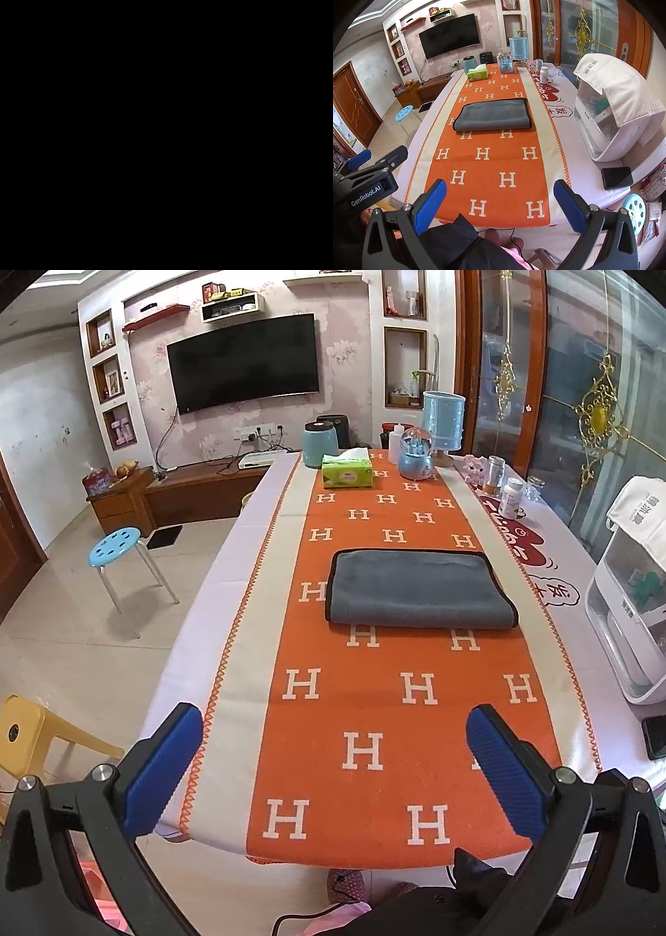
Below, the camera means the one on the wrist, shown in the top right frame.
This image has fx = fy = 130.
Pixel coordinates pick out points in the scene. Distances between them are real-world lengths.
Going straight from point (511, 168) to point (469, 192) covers 14 cm.
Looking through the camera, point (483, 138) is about 45 cm away.
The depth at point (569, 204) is 8 cm.
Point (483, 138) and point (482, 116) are 11 cm apart.
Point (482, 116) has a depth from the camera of 51 cm.
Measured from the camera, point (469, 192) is 33 cm away.
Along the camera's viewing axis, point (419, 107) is 218 cm out.
